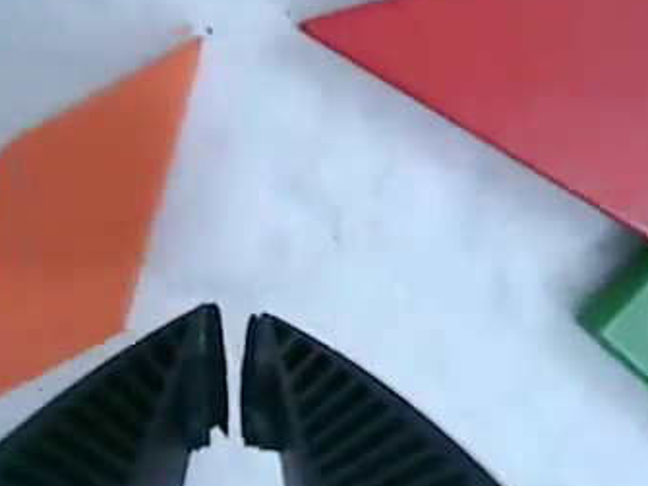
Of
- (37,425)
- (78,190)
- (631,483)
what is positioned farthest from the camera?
(631,483)

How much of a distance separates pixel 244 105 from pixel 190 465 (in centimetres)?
6.3

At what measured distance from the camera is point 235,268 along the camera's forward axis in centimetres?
14.1

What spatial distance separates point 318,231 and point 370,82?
0.025m

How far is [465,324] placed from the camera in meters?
0.146

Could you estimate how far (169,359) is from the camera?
0.113 meters

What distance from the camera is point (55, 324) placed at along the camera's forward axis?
0.136m

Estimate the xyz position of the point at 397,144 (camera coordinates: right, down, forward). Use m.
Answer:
(0.011, -0.015, 0.137)

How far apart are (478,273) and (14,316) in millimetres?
74

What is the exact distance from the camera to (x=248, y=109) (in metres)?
0.134

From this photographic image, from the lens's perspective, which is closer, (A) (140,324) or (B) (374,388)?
(B) (374,388)

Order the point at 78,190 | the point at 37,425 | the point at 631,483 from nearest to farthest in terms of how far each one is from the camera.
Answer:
1. the point at 37,425
2. the point at 78,190
3. the point at 631,483

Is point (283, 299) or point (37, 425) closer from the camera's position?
point (37, 425)

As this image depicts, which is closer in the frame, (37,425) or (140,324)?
(37,425)

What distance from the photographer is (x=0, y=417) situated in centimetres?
14.6

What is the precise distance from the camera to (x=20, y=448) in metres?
0.096

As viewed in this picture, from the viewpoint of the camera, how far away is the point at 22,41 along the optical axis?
129 millimetres

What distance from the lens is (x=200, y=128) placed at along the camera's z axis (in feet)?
0.442

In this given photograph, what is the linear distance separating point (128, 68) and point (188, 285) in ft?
0.118

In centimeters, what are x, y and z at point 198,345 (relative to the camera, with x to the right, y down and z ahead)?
(-1.7, 1.4, 11.5)

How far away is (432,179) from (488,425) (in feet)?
0.144

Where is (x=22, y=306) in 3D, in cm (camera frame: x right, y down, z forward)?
(-4.7, 1.0, 13.5)
